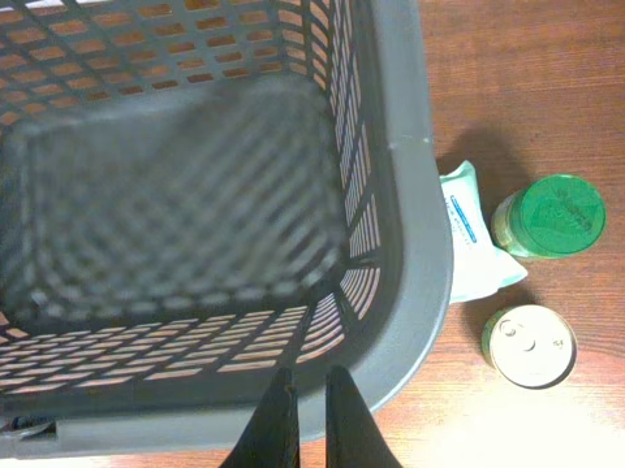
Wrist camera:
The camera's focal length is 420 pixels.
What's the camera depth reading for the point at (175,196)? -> Around 43.0 centimeters
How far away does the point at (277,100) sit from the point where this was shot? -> Around 42.7 centimeters
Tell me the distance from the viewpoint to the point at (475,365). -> Around 40.8 centimeters
